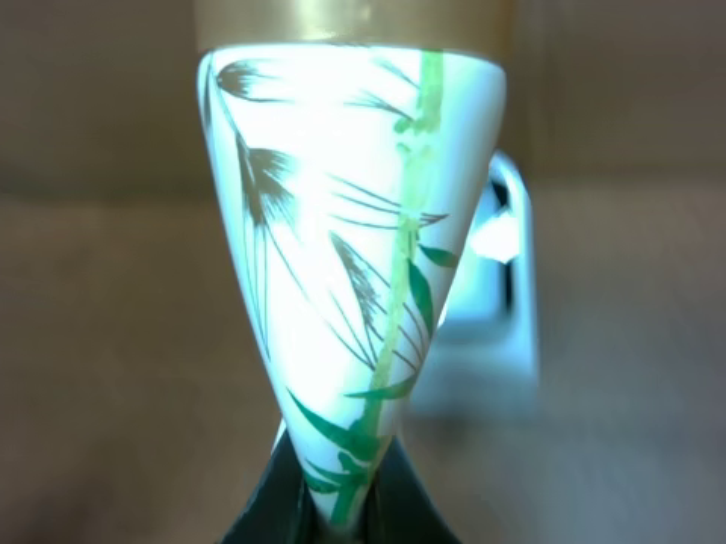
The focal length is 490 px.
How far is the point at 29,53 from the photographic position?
33.1 cm

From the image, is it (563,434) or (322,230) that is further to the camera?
(563,434)

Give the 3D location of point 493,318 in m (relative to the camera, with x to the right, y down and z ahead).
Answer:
(0.063, 0.022, 0.243)

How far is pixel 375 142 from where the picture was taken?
6.3cm

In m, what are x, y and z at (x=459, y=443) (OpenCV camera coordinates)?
(0.054, 0.097, 0.280)

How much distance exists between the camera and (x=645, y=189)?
31.7cm

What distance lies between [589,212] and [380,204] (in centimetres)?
29.3

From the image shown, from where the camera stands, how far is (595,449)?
262 millimetres

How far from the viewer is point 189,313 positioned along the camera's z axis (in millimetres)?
364

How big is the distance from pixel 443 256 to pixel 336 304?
0.018 metres

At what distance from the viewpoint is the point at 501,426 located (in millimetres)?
278

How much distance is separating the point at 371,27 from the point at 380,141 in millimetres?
14

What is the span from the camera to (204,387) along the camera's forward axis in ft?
1.096

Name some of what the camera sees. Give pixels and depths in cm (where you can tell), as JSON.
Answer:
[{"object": "gold cap", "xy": [351, 15]}, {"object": "tube", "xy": [345, 227], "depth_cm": 6.5}]

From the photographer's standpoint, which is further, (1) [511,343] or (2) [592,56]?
(2) [592,56]

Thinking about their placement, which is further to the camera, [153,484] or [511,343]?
[153,484]

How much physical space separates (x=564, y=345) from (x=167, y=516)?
265 millimetres

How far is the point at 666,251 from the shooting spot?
0.297 metres
